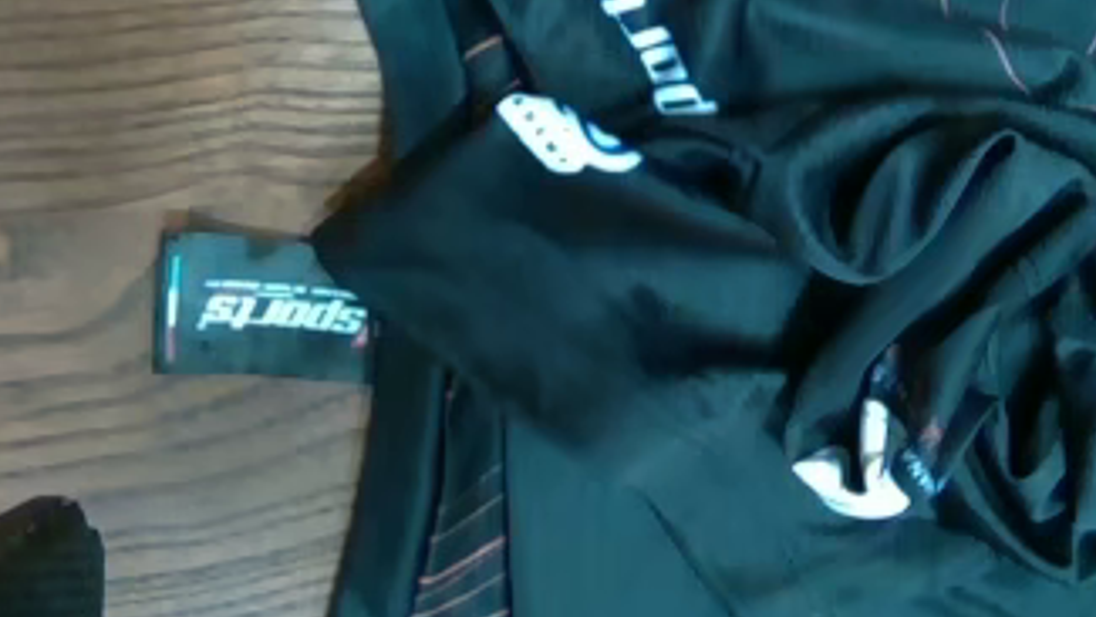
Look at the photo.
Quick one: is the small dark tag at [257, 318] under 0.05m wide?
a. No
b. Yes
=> b
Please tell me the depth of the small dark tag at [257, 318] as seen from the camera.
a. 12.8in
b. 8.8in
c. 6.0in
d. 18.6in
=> b
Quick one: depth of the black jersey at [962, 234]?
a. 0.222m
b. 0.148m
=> a
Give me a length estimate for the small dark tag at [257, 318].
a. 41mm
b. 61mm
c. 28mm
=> a
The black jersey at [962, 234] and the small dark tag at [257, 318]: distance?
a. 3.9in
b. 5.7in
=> b
